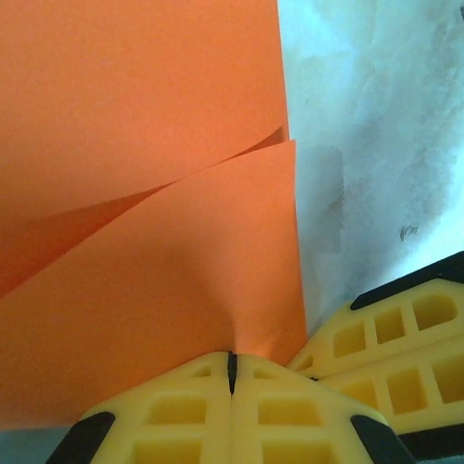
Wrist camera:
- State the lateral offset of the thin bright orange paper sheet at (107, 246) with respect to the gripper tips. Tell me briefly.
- 2.1 cm to the left, approximately.
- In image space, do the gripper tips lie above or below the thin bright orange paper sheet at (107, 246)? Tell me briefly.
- In the picture, the gripper tips are below the thin bright orange paper sheet at (107, 246).
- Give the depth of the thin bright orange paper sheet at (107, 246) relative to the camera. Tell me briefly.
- That's 6.2 cm.
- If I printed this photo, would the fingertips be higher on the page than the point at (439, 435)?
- Yes.
